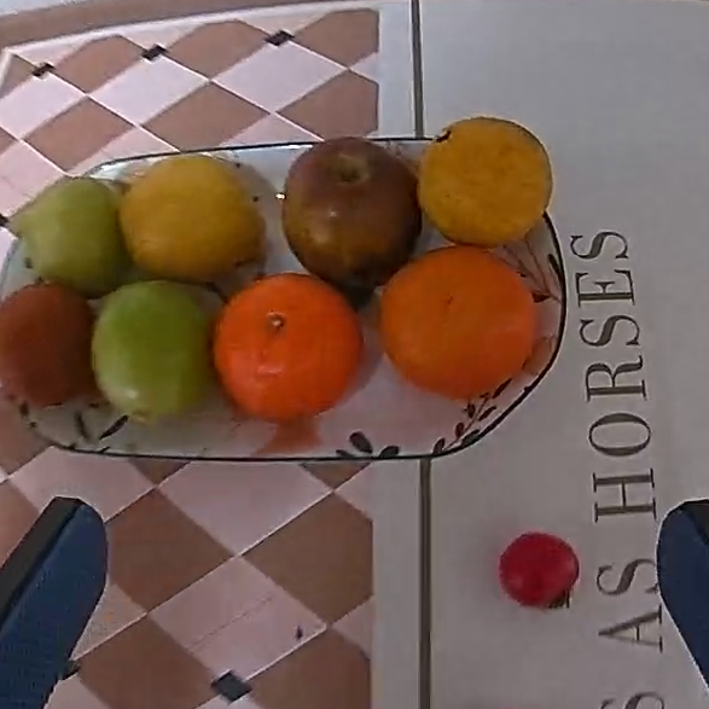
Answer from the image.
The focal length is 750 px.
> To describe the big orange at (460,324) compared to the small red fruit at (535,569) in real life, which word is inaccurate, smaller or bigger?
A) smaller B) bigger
A
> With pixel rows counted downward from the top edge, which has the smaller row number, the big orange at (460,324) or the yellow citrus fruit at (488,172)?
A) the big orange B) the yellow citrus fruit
B
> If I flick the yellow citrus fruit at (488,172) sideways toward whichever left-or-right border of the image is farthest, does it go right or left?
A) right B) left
B
